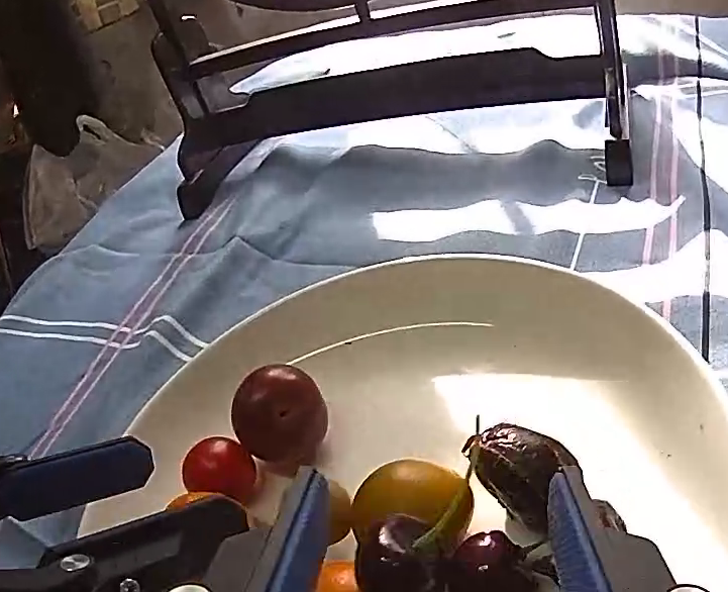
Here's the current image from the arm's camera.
[INFO] pixel (210, 420) z-depth: 0.283 m
[INFO] pixel (471, 239) z-depth: 0.359 m
[INFO] pixel (129, 289) z-depth: 0.440 m
[INFO] pixel (447, 546) z-depth: 0.184 m
[INFO] pixel (377, 362) z-depth: 0.286 m
[INFO] pixel (551, 295) z-depth: 0.255 m
[INFO] pixel (1, 230) depth estimate: 1.645 m
[INFO] pixel (471, 239)–pixel (447, 546) distance: 0.211 m
